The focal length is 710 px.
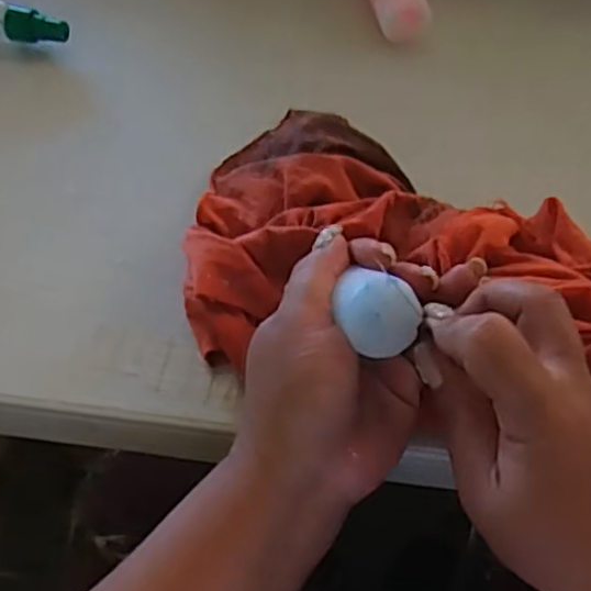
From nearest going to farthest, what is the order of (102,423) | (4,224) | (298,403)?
(298,403) → (102,423) → (4,224)

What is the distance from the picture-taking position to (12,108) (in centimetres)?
45.9

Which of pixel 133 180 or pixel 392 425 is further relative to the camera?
pixel 133 180

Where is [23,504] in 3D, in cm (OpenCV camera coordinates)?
(-33.4, 25.7, 90.8)

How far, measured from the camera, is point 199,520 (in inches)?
11.23

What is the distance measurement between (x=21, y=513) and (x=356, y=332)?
755 mm

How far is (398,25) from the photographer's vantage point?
0.472m

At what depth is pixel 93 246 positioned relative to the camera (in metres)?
0.403

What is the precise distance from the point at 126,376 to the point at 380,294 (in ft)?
0.473

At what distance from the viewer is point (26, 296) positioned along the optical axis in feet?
1.268

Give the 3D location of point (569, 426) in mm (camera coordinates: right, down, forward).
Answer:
(94, 45, 243)

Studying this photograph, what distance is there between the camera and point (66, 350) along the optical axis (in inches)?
14.51

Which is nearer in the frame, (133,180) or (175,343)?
(175,343)

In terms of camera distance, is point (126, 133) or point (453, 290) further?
point (126, 133)

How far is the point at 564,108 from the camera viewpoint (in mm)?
445

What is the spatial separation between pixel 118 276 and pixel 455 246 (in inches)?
7.15

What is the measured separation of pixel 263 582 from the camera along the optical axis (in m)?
0.280

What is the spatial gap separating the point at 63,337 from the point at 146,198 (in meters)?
0.097

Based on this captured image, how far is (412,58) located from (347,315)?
0.257 m

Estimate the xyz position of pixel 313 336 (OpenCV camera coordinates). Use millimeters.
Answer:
(7, 16, 287)

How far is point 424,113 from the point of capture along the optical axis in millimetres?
456

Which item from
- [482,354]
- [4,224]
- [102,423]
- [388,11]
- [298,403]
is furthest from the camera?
[388,11]

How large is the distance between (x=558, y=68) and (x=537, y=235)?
16.4 centimetres
